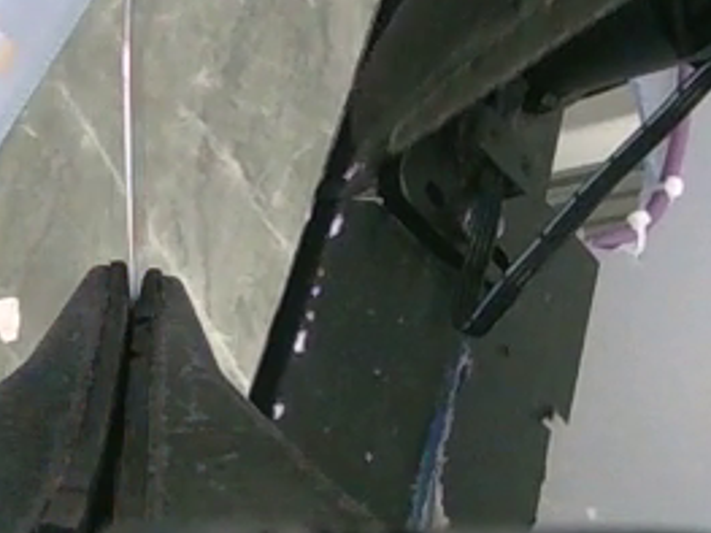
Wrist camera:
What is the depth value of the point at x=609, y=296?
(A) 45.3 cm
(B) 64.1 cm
A
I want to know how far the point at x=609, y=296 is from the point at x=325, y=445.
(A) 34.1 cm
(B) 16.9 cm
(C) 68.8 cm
B
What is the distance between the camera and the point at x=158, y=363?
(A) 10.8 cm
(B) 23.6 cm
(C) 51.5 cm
A
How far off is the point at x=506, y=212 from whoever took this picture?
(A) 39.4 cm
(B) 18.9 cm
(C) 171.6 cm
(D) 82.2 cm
A
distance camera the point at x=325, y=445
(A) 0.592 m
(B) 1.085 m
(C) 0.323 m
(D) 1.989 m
C
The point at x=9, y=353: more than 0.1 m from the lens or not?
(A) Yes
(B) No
A
